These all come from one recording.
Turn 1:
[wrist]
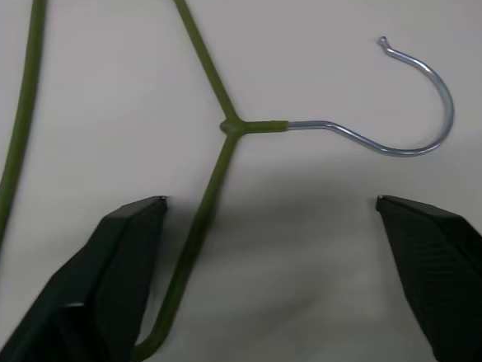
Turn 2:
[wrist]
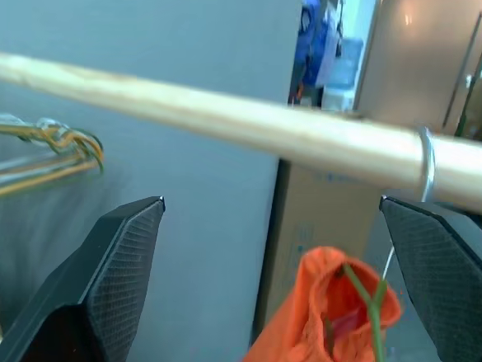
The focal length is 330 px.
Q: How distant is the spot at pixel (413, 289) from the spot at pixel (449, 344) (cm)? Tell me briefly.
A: 1.8 centimeters or so.
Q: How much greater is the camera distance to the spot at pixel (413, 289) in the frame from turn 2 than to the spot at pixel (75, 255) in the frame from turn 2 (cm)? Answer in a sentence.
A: The gap is 2.3 centimeters.
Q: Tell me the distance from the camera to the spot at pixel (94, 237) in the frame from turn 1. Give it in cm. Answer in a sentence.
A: It's roughly 6.8 centimeters from the lens.
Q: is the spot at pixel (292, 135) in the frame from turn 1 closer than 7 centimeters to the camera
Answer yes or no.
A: no
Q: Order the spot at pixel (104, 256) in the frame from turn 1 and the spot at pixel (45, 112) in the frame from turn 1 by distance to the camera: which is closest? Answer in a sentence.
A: That's the spot at pixel (104, 256) in the frame from turn 1.
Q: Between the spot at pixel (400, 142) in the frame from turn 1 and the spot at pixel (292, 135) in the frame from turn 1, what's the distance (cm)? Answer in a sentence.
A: They're about 4.0 centimeters apart.
